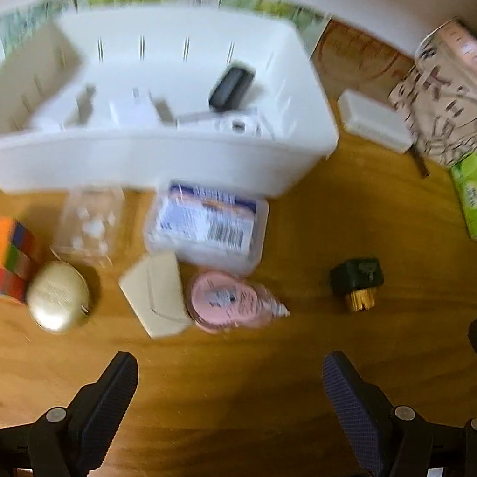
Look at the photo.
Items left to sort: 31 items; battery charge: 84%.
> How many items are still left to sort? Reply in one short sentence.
There are 31 items left to sort.
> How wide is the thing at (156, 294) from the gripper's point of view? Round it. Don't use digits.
Four centimetres.
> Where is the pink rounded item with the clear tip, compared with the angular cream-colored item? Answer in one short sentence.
The pink item is right next to the angular cream-colored item, on its right side.
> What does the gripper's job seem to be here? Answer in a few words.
Sorting small items on a table
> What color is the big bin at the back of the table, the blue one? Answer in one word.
White
